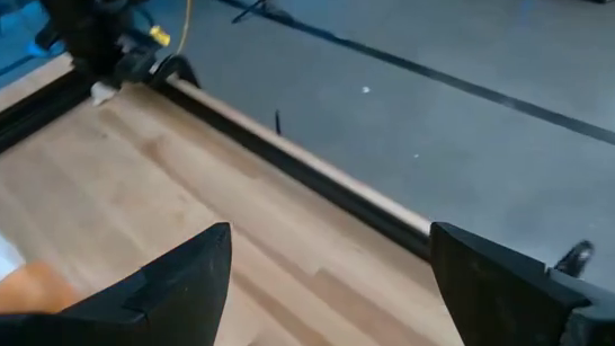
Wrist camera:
Depth to pixel column 278, row 327, please.
roughly 35.4 cm
What's the as-the-crow-flies distance from pixel column 278, row 327 to pixel column 324, row 82?
roughly 170.6 cm
Tell me the distance from the viewpoint to pixel column 434, row 282.
roughly 36.3 cm
